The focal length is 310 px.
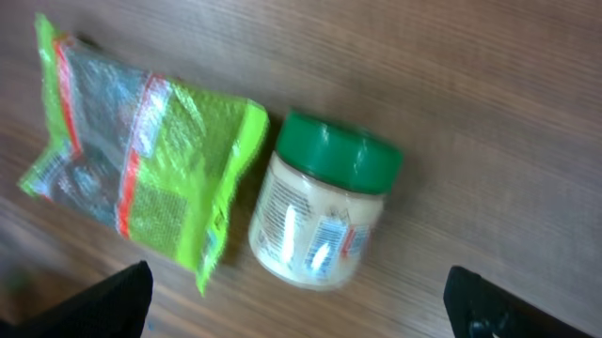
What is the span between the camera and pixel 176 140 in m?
0.198

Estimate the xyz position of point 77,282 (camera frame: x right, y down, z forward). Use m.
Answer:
(-0.206, 0.107, 0.282)

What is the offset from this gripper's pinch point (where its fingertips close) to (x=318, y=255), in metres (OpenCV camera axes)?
(0.010, 0.009, 0.057)

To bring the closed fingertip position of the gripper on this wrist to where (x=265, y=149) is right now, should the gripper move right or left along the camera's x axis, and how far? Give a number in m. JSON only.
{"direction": "left", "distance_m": 0.023}

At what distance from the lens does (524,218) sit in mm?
190

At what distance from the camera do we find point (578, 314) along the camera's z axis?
19.5cm

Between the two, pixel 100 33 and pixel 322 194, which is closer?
pixel 322 194

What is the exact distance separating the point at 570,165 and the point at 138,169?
0.888 feet

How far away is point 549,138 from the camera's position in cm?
17.9

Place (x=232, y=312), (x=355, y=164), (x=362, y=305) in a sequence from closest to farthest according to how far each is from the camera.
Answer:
(x=355, y=164) → (x=362, y=305) → (x=232, y=312)

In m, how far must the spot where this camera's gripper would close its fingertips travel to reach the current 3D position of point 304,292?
0.151

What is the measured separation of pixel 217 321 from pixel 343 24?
249 millimetres

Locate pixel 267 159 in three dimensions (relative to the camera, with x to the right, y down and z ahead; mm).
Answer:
(-22, -6, 217)

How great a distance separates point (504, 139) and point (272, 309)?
204 mm

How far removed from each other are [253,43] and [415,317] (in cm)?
22.4

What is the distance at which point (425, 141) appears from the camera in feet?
0.636

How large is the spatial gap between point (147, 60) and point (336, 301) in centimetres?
22.8

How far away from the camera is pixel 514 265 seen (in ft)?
0.647

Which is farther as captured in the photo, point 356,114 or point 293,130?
point 356,114

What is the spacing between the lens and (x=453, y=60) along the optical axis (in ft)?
0.596

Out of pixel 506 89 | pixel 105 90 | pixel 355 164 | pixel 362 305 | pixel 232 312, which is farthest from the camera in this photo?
pixel 232 312

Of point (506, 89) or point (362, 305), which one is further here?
point (362, 305)

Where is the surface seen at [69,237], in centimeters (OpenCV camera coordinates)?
(-20.7, 6.3, 27.2)

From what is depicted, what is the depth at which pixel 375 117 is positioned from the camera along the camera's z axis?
19.8 cm

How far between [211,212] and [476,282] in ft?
0.552

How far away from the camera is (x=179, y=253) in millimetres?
227

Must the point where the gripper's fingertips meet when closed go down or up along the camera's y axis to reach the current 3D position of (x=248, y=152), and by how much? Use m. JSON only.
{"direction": "up", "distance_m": 0.044}
